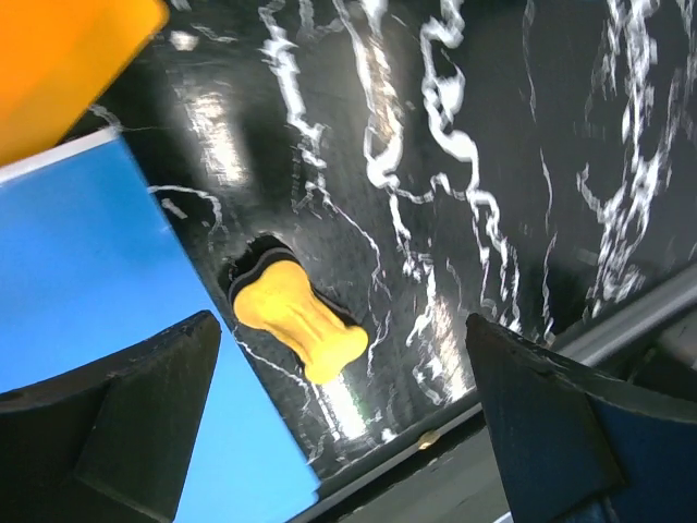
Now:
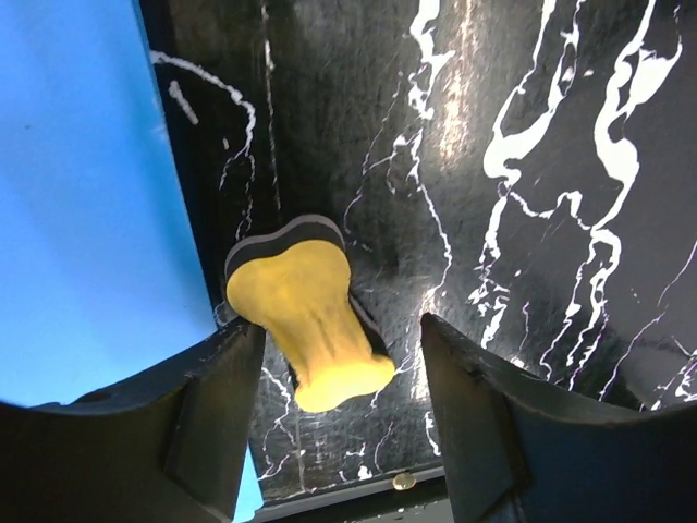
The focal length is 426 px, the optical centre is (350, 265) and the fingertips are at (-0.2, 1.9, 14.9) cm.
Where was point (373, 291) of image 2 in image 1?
[333, 287]
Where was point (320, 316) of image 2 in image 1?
[300, 311]
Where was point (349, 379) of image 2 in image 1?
[337, 350]
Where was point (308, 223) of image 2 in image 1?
[271, 255]
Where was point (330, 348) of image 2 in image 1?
[315, 331]
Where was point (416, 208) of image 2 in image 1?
[338, 222]
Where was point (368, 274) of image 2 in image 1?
[325, 276]
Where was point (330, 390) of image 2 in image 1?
[327, 363]
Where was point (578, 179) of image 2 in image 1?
[438, 166]
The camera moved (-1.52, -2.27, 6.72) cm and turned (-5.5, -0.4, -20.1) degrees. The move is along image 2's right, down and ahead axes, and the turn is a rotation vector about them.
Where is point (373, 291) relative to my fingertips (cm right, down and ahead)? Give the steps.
In image 1: (333, 287)
Lens distortion: small
Corrected for the turn = (333, 287) rotated by (5.5, 0.4, 20.1) degrees = (336, 240)
Disparity in y = 240 - 291 = -51 px
Pixels from centre = 240 - 265 = -25 px
Depth = (focal length × move down - pixels from centre × move ahead) / disparity = (426 × (-2.27) - (-25) × 6.72) / (-51) = (-967.02 - (-168)) / (-51) = -799.02 / (-51) = 15.7 cm
Right of the camera = (x - centre x) × depth / focal length = (373 - 350) × 15.7 / 426 = 0.8 cm
Down from the camera = (y - centre y) × depth / focal length = (291 - 265) × 15.7 / 426 = 1.0 cm
From the fingertips = (right, down, depth) - fingertips = (0.8, 1.0, 15.7) - (-0.2, 1.9, 14.9) = (1.0, -0.9, 0.8) cm
Would the fingertips close on that exact spot? maybe
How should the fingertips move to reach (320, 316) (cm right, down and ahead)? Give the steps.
In image 1: (300, 311)
Lens distortion: small
Corrected for the turn = (300, 311) rotated by (5.5, 0.4, 20.1) degrees = (298, 251)
Disparity in y = 251 - 316 = -65 px
Pixels from centre = 251 - 265 = -14 px
Depth = (focal length × move down - pixels from centre × move ahead) / disparity = (426 × (-2.27) - (-14) × 6.72) / (-65) = (-967.02 - (-94.08)) / (-65) = -872.94 / (-65) = 13.4 cm
Right of the camera = (x - centre x) × depth / focal length = (320 - 350) × 13.4 / 426 = -0.9 cm
Down from the camera = (y - centre y) × depth / focal length = (316 - 265) × 13.4 / 426 = 1.6 cm
From the fingertips = (right, down, depth) - fingertips = (-0.9, 1.6, 13.4) - (-0.2, 1.9, 14.9) = (-0.7, -0.3, -1.5) cm
Would the fingertips close on that exact spot? maybe
